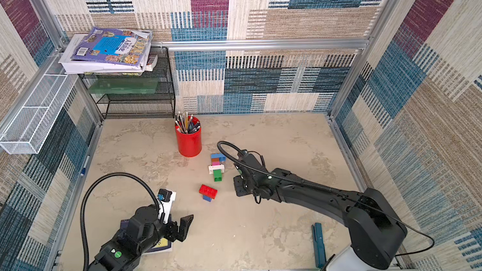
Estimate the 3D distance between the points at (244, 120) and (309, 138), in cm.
31.7
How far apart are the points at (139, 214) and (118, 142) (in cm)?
61.6
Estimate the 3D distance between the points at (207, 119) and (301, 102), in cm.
48.1
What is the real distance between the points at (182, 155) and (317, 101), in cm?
72.8
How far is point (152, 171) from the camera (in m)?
1.036
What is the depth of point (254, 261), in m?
0.811
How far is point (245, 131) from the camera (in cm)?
117.1
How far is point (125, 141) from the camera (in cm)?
114.9
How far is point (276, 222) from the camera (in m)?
0.890
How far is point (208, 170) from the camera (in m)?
1.000
